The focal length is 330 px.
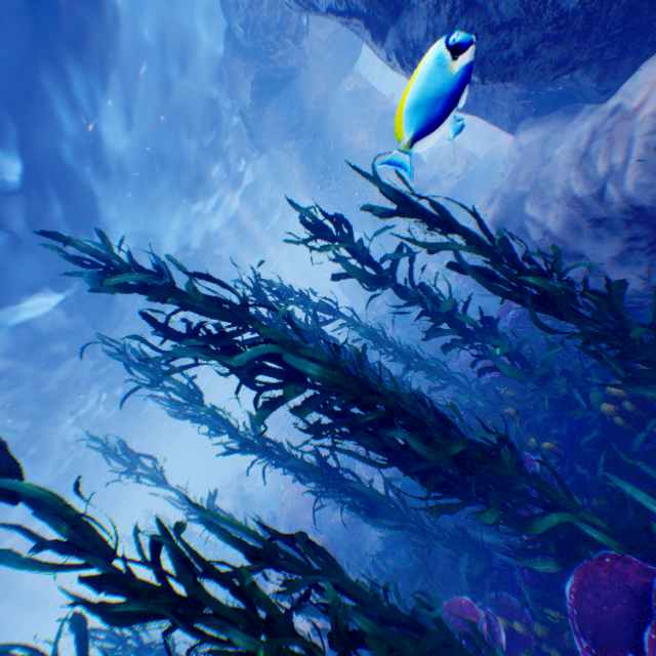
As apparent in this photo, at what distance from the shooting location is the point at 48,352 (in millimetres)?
11805

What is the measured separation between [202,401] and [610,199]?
286 inches

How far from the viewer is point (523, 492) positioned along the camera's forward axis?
3891 millimetres

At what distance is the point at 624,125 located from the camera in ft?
13.7

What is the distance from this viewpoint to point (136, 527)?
2.30 meters

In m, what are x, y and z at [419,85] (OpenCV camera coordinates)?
(0.41, -1.09, 1.47)

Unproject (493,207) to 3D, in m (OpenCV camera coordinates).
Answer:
(4.00, -2.91, 7.92)

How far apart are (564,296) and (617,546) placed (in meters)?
2.60

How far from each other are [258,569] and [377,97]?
957 inches

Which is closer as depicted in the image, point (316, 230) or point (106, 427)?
point (316, 230)

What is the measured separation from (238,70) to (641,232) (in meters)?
13.1

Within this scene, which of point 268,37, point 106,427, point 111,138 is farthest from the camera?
point 106,427

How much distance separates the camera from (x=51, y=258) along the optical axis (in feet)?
31.7

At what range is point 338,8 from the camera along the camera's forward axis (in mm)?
5301

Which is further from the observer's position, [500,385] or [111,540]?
[111,540]

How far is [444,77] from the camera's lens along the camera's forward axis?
153 cm

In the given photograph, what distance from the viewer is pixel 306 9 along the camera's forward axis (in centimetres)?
632

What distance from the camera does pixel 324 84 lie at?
1519 centimetres

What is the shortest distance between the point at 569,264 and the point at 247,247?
25.9 metres

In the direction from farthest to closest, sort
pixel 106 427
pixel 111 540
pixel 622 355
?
pixel 111 540, pixel 106 427, pixel 622 355

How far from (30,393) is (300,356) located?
46.1 feet

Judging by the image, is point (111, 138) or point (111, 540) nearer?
point (111, 138)

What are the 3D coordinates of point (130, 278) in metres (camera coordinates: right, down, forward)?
(-1.84, -0.46, 3.05)
